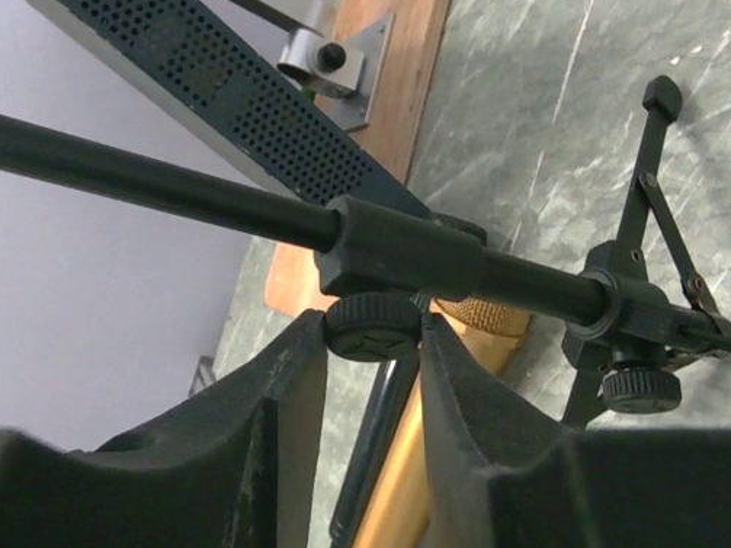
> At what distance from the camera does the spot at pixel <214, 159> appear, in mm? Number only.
791
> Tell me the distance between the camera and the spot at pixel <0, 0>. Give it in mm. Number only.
672
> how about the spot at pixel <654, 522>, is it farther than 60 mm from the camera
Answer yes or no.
no
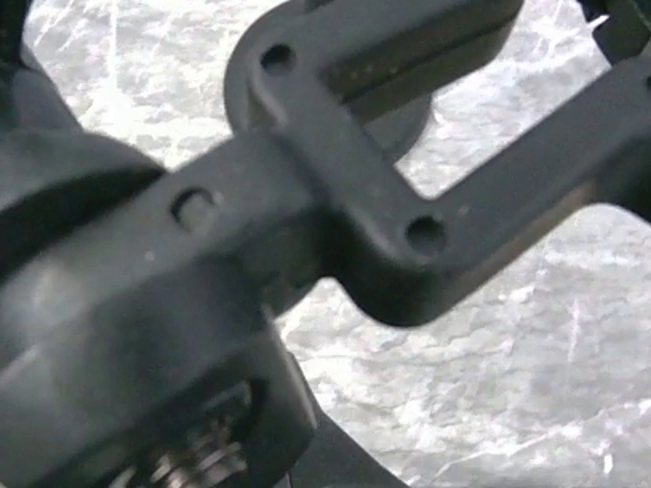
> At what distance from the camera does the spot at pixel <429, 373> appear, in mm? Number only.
326
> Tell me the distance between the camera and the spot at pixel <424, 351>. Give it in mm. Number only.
330
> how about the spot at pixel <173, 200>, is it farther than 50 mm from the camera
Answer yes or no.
yes
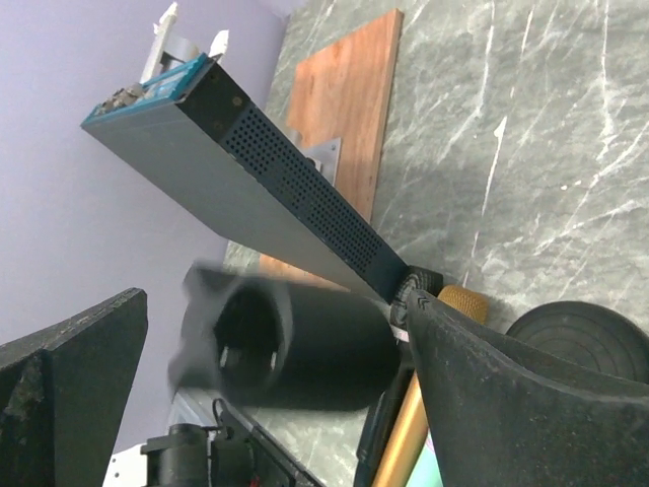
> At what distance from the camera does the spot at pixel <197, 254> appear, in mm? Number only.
829
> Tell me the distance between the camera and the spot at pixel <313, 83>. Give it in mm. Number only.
697
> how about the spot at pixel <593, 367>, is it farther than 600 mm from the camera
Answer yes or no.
no
